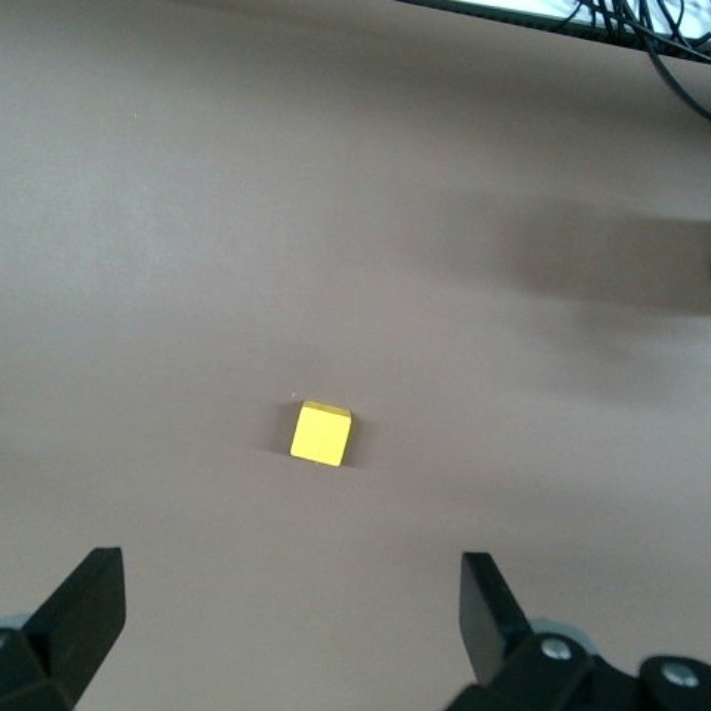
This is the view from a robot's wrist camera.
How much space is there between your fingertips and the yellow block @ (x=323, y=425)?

Around 382 millimeters to the yellow block @ (x=323, y=425).

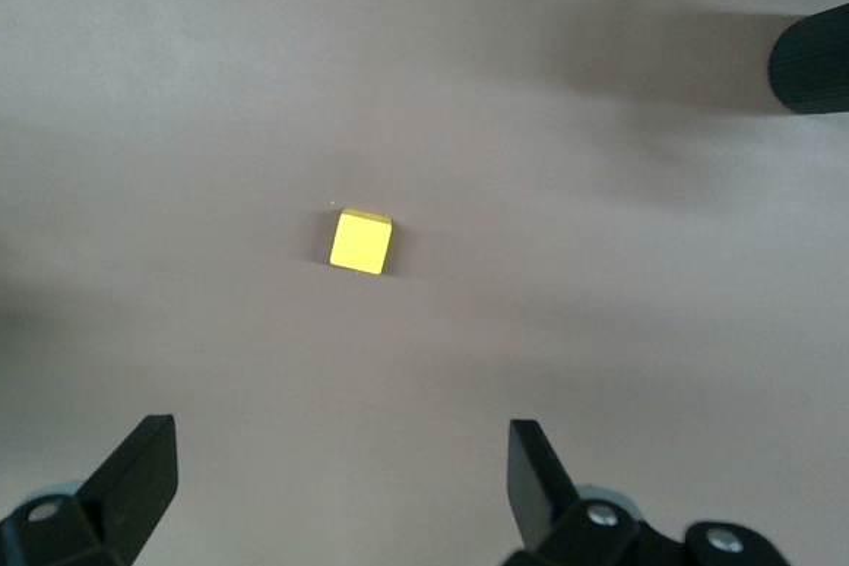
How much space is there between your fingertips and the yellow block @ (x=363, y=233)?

Around 364 millimeters to the yellow block @ (x=363, y=233).

